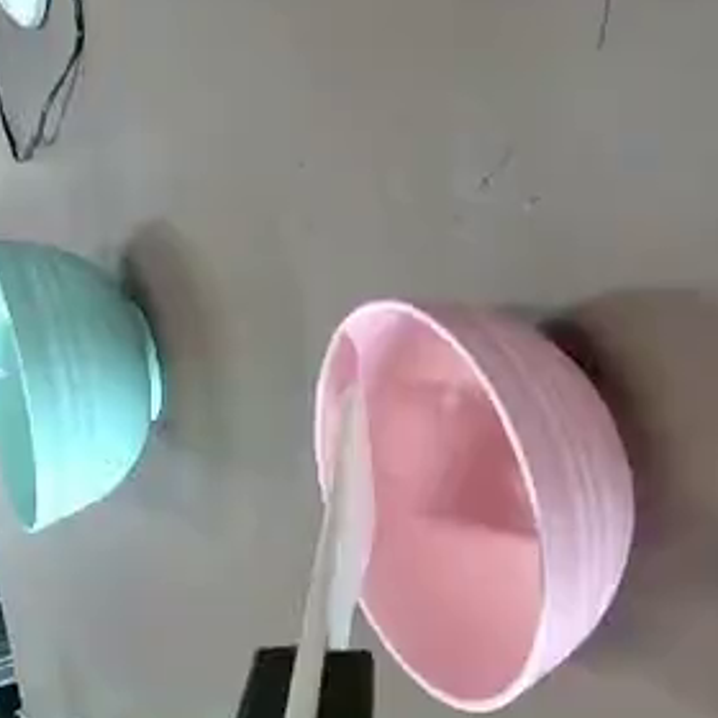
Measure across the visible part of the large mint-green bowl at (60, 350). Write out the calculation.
Actual size ≈ 16.8 cm
Edge pixels: (64, 252), (64, 516)
Size in the image = 516 - 252 = 264 px
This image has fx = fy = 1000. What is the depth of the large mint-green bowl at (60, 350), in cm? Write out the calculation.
Distance from the camera = focal length × actual size / size in the image = 1000 × 16.8 / 264 = 63.6 cm
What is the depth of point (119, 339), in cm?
63.2
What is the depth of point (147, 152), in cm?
62.2
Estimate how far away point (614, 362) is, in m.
0.287
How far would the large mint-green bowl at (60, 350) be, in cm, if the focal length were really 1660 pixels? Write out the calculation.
Distance from the camera = focal length × actual size / size in the image = 1660 × 16.8 / 264 = 105.6 cm
